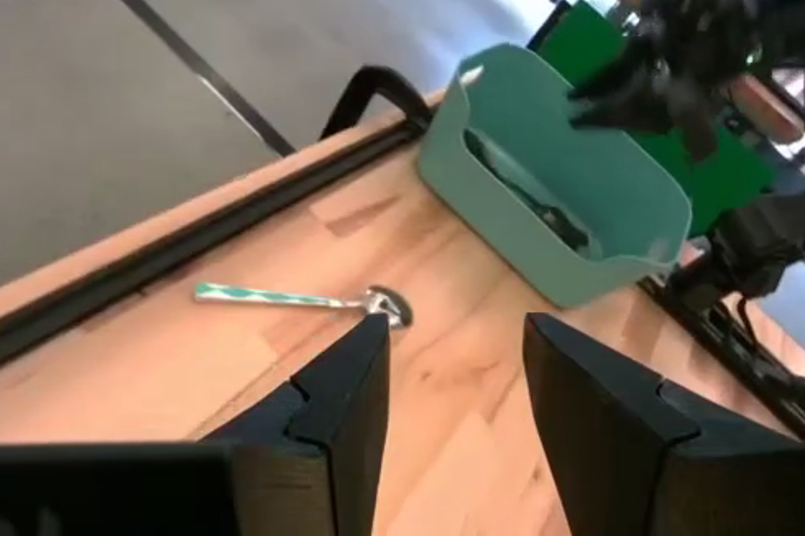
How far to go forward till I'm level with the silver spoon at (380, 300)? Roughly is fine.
Approx. 31 centimetres
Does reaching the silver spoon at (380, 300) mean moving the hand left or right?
Left
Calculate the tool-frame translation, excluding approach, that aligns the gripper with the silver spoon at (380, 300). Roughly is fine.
4 centimetres left, then 14 centimetres down
